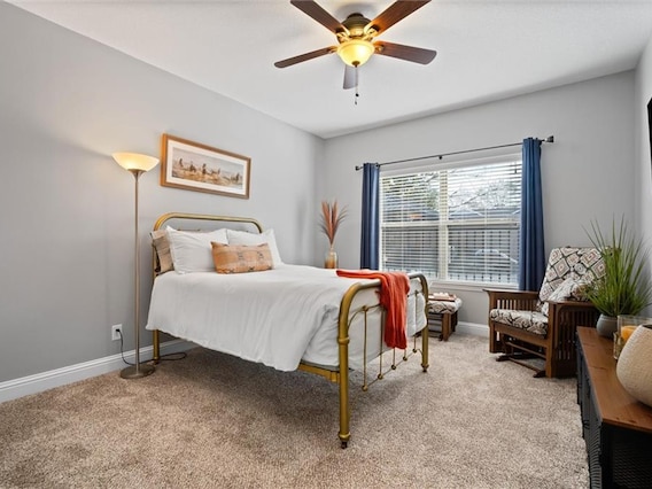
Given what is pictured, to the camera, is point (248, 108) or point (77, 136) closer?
point (77, 136)

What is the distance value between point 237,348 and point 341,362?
76 centimetres

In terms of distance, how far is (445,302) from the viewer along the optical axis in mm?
3796

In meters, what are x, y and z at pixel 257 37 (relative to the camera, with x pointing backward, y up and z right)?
(-2.63, 1.62, -0.54)

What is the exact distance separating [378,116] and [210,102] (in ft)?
6.76

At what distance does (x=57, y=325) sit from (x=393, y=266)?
375cm

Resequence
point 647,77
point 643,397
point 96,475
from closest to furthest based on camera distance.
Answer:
1. point 643,397
2. point 96,475
3. point 647,77

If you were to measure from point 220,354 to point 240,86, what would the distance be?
2.72 m

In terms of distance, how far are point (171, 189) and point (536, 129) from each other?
12.5 ft

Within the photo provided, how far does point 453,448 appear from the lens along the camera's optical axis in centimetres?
178

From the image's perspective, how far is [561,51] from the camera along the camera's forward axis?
2.90m

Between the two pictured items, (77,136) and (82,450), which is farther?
(77,136)

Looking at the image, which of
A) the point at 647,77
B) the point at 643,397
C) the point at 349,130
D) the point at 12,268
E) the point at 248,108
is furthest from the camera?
the point at 349,130

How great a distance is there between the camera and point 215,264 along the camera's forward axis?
2.94 m

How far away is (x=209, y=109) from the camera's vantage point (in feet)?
11.8

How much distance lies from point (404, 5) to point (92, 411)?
3.08 meters

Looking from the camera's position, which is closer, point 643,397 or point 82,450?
point 643,397

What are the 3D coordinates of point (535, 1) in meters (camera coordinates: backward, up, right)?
(-2.31, 1.61, 1.38)

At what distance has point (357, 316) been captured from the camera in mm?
1959

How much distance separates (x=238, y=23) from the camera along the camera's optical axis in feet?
8.09

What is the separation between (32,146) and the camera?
7.72 feet

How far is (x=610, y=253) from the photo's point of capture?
96.8 inches

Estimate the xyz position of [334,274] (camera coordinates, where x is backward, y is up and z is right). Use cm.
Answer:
(-277, -25, 7)
